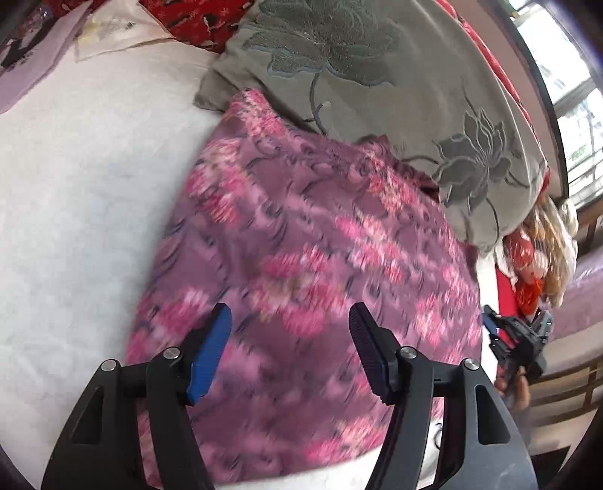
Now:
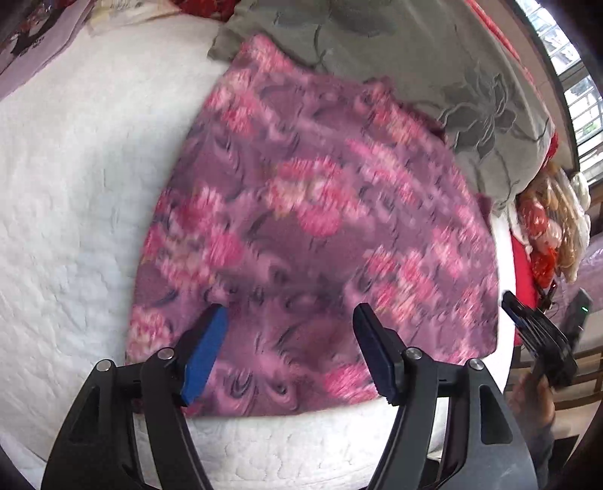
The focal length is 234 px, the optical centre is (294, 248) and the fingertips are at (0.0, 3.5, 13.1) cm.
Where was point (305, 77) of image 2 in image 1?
[296, 143]
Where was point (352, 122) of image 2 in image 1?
[344, 195]
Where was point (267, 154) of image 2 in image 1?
[253, 246]
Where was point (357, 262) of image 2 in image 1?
[339, 356]
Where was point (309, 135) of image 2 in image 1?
[297, 219]
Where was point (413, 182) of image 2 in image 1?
[401, 255]
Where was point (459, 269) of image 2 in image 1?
[440, 334]
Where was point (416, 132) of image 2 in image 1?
[409, 197]
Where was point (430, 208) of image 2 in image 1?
[416, 281]
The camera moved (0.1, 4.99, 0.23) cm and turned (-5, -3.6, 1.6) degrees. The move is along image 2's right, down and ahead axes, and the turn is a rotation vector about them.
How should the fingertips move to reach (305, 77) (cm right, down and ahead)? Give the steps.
Match in image 1: (296, 143)
Lens distortion: too large to triangulate
Depth ≈ 17.4 cm
Right of the camera ≈ 1.0 cm
Down from the camera ≈ -15.9 cm
Offset = (right, down, depth) − fingertips = (1.0, -15.9, 17.4) − (0.0, 3.5, 13.1) = (1.0, -19.4, 4.3) cm
Between the fingers? no
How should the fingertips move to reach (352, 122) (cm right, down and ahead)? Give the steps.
Match in image 1: (344, 195)
Lens distortion: too large to triangulate
Depth ≈ 18.4 cm
Right of the camera ≈ 5.2 cm
Down from the camera ≈ -11.4 cm
Offset = (right, down, depth) − fingertips = (5.2, -11.4, 18.4) − (0.0, 3.5, 13.1) = (5.2, -14.9, 5.3) cm
Between the fingers? no
